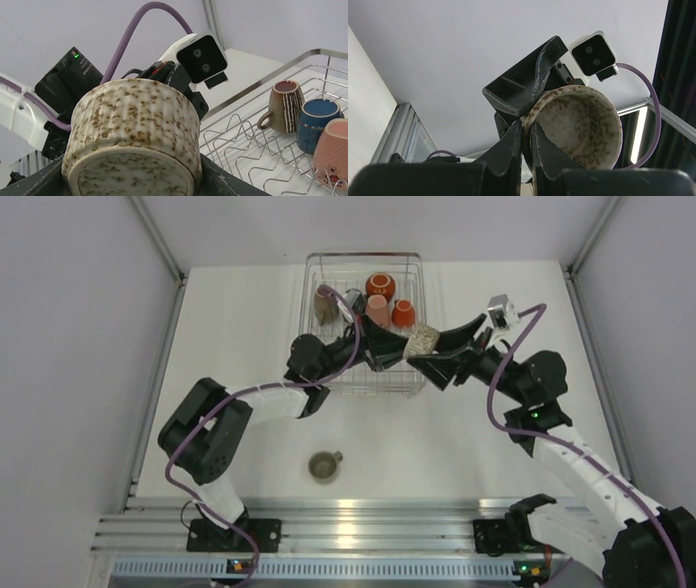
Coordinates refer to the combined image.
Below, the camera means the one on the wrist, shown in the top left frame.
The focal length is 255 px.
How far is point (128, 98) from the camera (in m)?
0.113
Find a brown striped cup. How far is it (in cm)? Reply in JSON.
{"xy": [283, 106], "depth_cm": 45.5}
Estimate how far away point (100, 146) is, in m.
0.102
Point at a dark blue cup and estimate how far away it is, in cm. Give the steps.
Position in the image: (317, 122)
Endpoints: (297, 143), (331, 101)
Span in pixels = √((331 − 297)² + (143 − 101)²) = 54 px
Actual span ≈ 8.6 cm
Depth = focal length × actual span / span in pixels = 255 × 8.6 / 54 = 40.6 cm
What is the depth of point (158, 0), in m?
0.787
